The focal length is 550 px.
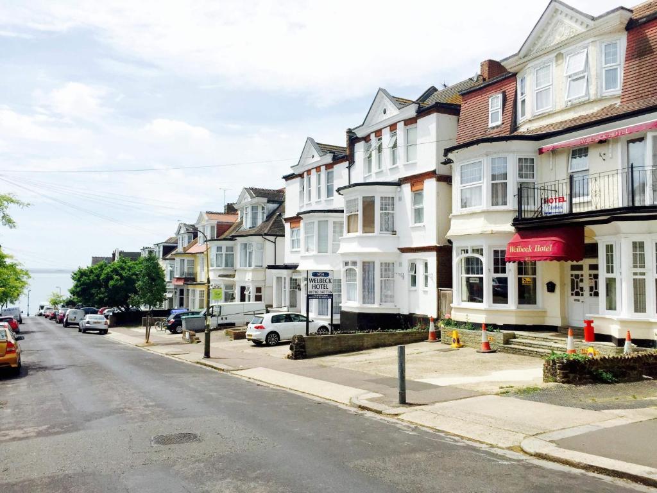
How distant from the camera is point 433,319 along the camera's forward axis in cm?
2361

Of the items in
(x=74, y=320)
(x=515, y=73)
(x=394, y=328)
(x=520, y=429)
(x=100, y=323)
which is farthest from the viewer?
(x=74, y=320)

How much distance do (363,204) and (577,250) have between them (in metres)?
11.3

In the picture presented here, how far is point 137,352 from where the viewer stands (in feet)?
85.6

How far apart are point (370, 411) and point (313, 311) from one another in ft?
66.2

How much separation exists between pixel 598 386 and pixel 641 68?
1039cm

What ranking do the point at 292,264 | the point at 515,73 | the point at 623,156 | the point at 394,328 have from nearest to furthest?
the point at 623,156 < the point at 515,73 < the point at 394,328 < the point at 292,264

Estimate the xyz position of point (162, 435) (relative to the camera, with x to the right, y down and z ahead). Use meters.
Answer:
(-2.78, 3.17, 9.18)

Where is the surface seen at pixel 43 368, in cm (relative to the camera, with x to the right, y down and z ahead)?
(-1009, 430, 1936)

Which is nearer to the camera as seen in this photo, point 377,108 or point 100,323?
point 377,108

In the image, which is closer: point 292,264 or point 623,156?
point 623,156

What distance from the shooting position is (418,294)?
25.2m

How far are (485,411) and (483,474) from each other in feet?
12.2

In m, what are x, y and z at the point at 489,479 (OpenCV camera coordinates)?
(2.06, 2.97, 7.00)

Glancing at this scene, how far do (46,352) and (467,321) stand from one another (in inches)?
773

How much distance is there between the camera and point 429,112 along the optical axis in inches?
966

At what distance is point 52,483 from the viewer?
687cm

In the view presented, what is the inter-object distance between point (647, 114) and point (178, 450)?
612 inches

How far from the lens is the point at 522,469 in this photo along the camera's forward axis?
7.47 meters

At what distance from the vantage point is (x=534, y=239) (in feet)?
60.2

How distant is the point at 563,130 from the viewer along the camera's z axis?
723 inches

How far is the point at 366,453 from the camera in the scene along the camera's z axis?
26.8 feet

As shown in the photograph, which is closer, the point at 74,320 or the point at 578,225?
the point at 578,225
